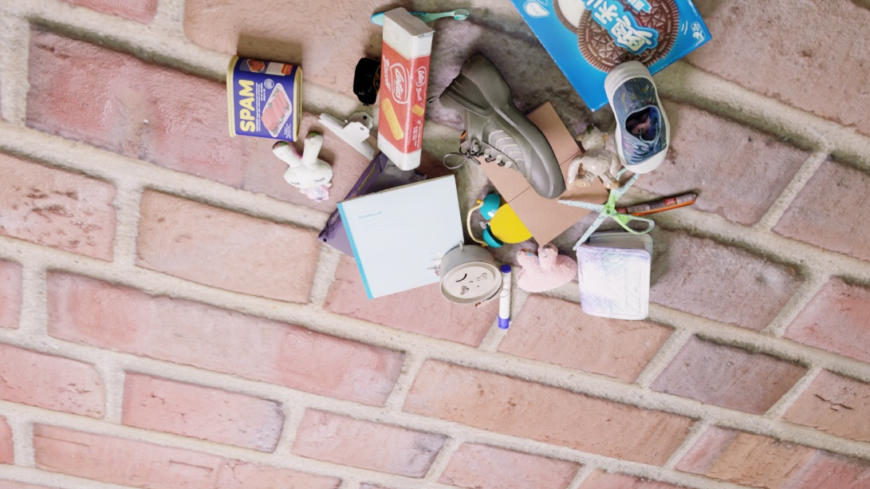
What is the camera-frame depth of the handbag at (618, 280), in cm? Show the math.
Edges: (613, 231), (613, 319)
Real size across the view: about 15.2 cm
Size in the image = 319 - 231 = 88 px
Focal length: about 730 px
Distance from the camera = focal length * real size / size in the image = 730 * 15.2 / 88 = 126.1 cm
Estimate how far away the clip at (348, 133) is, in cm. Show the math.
Edges: (320, 114), (374, 156)
Real size across the view: about 10.2 cm
Size in the image = sqrt((374 - 320)^2 + (156 - 114)^2) = 68 px
Distance from the camera = focal length * real size / size in the image = 730 * 10.2 / 68 = 109.5 cm
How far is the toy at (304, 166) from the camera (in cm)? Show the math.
Edges: (306, 135), (325, 200)
Real size across the view: about 10.5 cm
Size in the image = sqrt((325 - 306)^2 + (200 - 135)^2) = 68 px
Distance from the camera = focal length * real size / size in the image = 730 * 10.5 / 68 = 112.7 cm
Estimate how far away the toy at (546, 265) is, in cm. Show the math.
Edges: (516, 274), (577, 273)
Real size across the view: about 10.3 cm
Size in the image = sqrt((577 - 516)^2 + (274 - 273)^2) = 61 px
Distance from the camera = focal length * real size / size in the image = 730 * 10.3 / 61 = 123.3 cm
